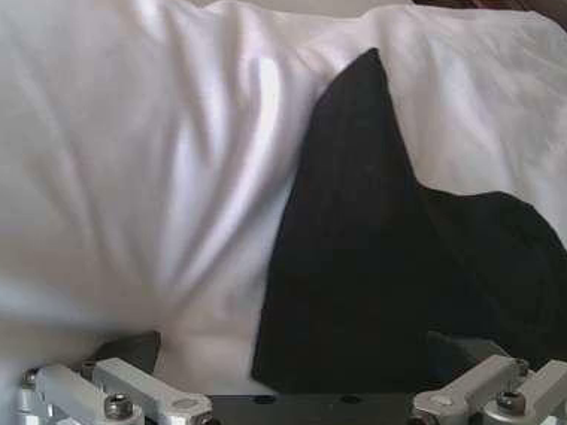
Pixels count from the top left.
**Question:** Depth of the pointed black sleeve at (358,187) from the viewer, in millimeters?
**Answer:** Around 268 millimeters.

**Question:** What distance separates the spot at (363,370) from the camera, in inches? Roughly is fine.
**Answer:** I'd estimate 9 inches.

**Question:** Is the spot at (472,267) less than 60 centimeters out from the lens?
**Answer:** Yep.

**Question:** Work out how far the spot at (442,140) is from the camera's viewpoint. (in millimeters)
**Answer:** 393 millimeters, roughly.

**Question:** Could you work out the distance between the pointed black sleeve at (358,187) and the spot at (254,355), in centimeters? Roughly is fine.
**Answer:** Approximately 10 centimeters.

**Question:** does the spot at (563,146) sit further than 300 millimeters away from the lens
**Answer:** Yep.

